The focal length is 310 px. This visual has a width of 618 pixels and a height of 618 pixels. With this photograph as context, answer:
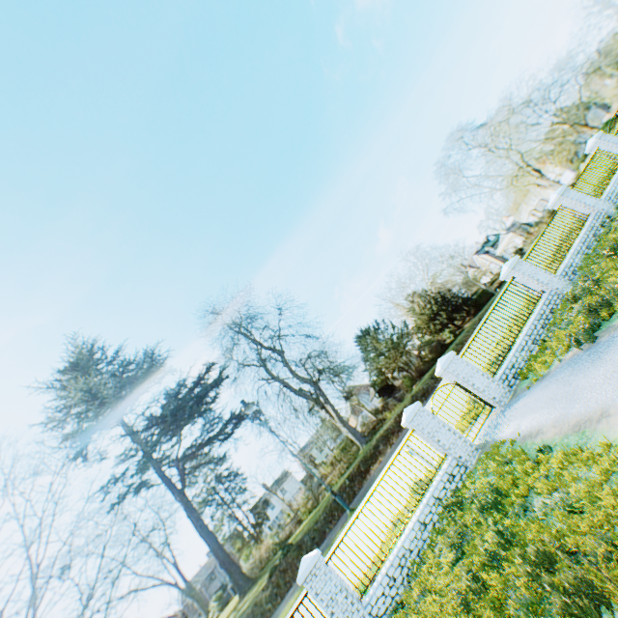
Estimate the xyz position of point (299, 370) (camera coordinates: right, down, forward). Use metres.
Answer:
(-2.02, 13.52, 68.12)

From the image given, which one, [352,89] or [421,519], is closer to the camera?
[421,519]

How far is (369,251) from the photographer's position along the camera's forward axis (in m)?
68.6

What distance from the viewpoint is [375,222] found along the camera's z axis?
67.6 meters

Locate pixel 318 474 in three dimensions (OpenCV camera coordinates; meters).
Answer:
(1.82, 32.88, 61.34)

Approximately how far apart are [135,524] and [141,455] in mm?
10731

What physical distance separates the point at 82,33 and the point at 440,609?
2976 inches

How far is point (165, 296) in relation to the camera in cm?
6381

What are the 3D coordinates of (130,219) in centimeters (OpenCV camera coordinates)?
(-3470, -1740, 6019)

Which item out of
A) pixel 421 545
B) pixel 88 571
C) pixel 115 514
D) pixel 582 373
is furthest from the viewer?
pixel 115 514

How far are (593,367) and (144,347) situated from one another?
67690mm

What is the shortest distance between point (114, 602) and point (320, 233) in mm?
72236

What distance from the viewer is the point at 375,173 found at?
65.1 meters

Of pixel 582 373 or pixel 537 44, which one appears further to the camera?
pixel 537 44

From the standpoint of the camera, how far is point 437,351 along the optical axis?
213ft

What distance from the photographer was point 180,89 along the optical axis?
5662cm

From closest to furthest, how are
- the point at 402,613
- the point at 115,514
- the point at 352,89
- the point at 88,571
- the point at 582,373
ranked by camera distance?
the point at 582,373, the point at 402,613, the point at 88,571, the point at 115,514, the point at 352,89

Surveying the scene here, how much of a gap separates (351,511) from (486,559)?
63.3 metres

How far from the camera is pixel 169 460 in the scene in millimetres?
58312

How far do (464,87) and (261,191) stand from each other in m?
42.5

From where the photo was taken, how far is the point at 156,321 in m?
63.0

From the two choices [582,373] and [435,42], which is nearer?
[582,373]

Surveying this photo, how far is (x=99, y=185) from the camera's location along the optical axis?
57125 millimetres
